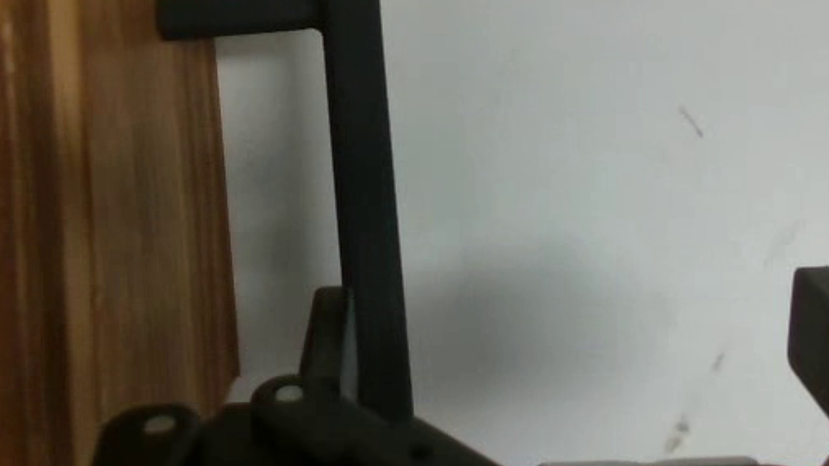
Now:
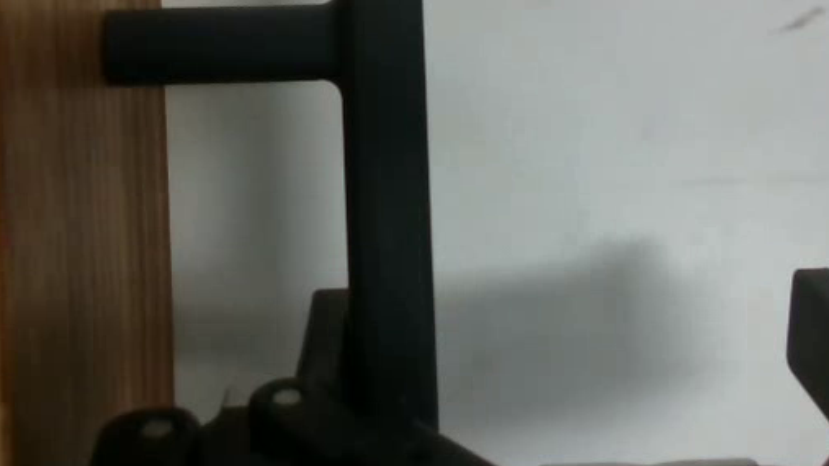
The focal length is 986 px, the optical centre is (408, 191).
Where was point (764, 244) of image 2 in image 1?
out of view
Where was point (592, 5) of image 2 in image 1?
out of view
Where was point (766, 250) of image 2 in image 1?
out of view
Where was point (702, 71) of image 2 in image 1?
out of view
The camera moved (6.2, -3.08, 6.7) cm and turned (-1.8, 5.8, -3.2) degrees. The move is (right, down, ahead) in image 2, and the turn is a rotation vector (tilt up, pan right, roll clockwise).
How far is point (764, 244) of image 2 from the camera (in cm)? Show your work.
In image 1: out of view, so can't triangulate
Depth by eye ≈ 23.6 cm
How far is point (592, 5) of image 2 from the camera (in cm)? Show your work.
In image 1: out of view, so can't triangulate
Depth by eye ≈ 23.6 cm
